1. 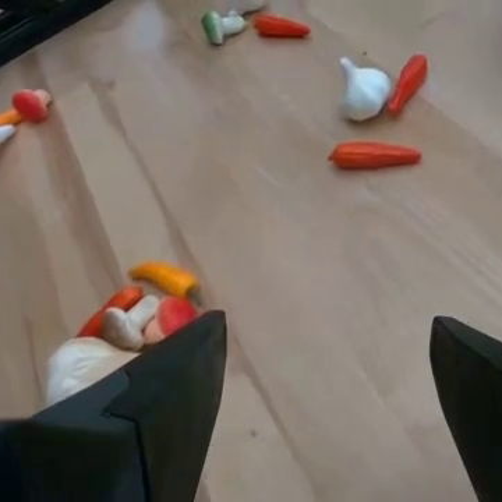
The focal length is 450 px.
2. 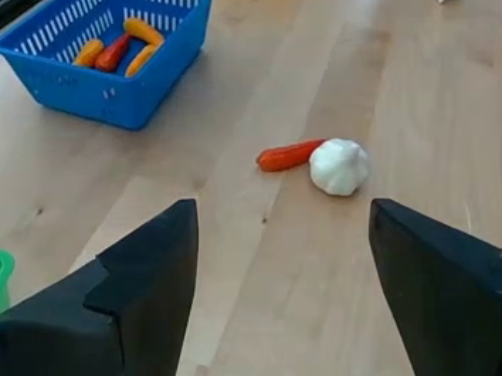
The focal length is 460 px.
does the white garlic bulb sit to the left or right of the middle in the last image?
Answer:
right
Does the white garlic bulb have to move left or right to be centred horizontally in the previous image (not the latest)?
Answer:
left
